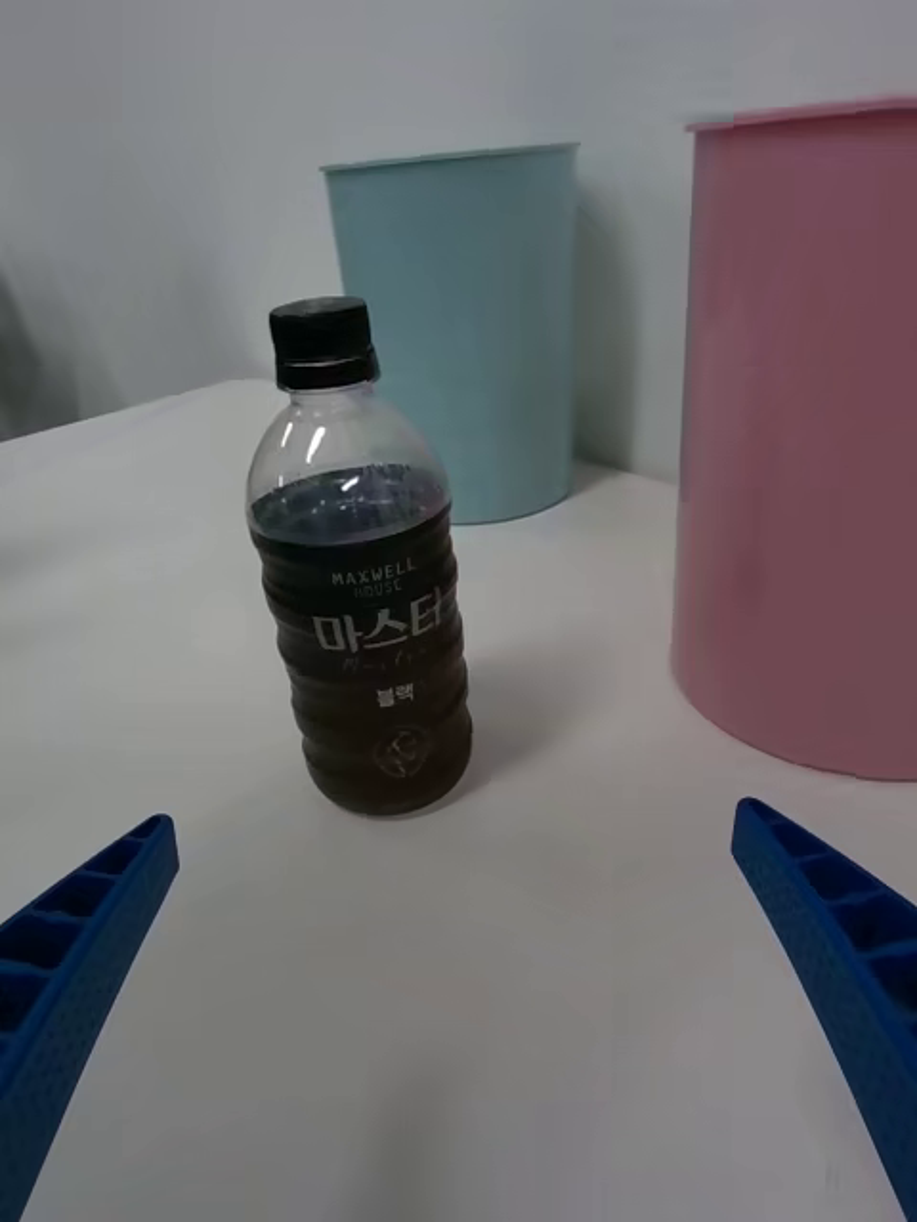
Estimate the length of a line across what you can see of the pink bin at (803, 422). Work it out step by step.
Physical size ≈ 22.1 cm
Opposite edges: (794, 109), (794, 764)
Size in pixels = 764 - 109 = 655 px
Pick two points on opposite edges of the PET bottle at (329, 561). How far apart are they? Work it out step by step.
Physical size ≈ 6.4 cm
Opposite edges: (262, 574), (452, 540)
Size in pixels = sqrt((452 - 262)^2 + (574 - 540)^2) = 193 px
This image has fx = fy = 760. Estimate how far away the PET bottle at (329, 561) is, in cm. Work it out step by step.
Distance = focal length * physical size / size in pixels = 760 * 6.4 / 193 = 25.2 cm
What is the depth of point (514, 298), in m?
0.444
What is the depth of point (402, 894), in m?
0.260
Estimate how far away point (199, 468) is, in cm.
66.7
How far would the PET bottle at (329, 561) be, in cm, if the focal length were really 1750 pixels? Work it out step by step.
Distance = focal length * physical size / size in pixels = 1750 * 6.4 / 193 = 58.0 cm
